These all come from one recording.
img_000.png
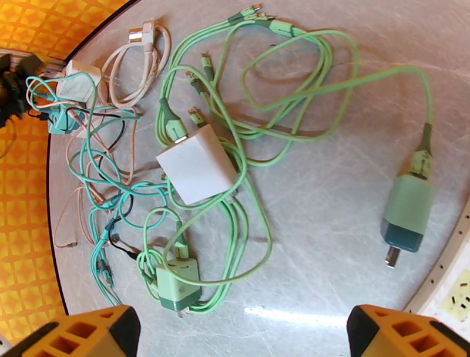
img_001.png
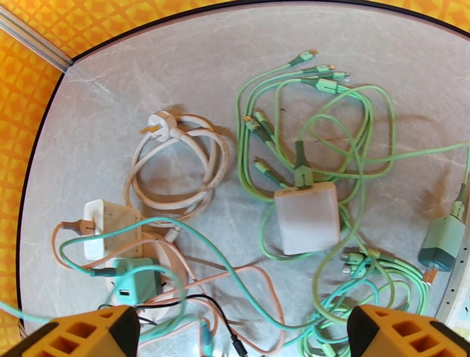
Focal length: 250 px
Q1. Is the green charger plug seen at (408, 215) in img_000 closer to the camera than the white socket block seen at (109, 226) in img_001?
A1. yes

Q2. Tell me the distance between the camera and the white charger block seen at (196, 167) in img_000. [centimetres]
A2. about 18.8 cm

